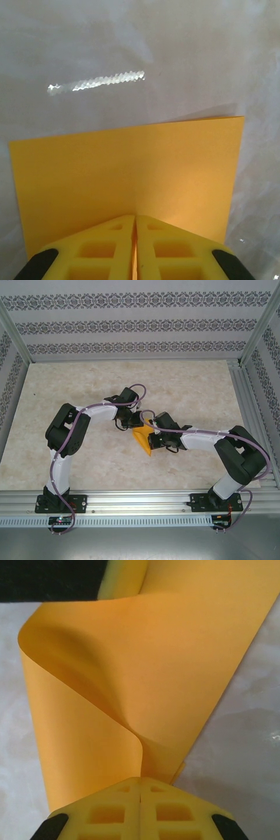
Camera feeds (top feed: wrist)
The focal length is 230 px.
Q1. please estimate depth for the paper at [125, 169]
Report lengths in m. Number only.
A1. 0.083

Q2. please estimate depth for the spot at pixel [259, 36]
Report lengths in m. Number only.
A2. 0.106

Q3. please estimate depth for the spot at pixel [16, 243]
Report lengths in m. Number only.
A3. 0.070

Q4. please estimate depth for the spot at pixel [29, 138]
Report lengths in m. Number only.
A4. 0.065

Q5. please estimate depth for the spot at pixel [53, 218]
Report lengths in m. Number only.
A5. 0.075

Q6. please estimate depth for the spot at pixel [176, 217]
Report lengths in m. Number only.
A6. 0.102

